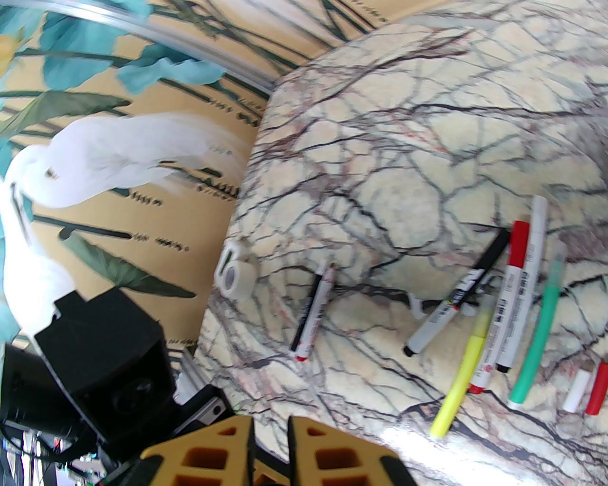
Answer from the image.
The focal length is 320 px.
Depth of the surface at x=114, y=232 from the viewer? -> 64.7 centimeters
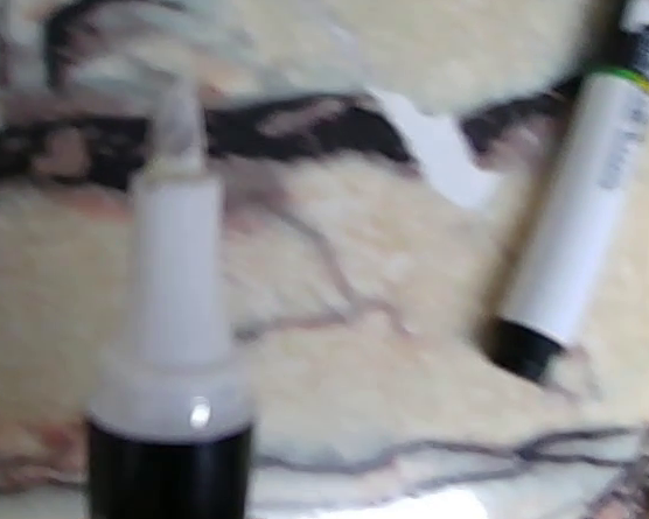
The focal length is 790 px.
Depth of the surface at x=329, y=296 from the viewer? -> 14.4 centimeters
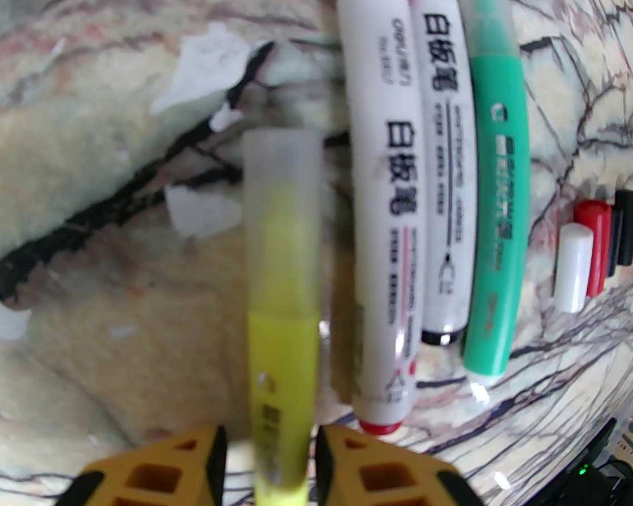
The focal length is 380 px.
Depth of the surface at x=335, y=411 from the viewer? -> 10.1 centimeters
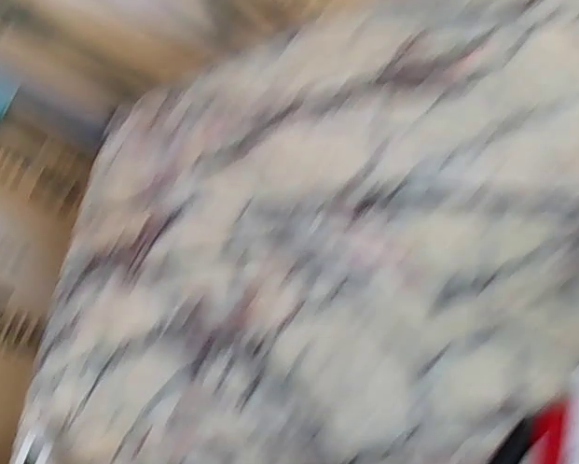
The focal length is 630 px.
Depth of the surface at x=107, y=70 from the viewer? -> 76.3 centimeters
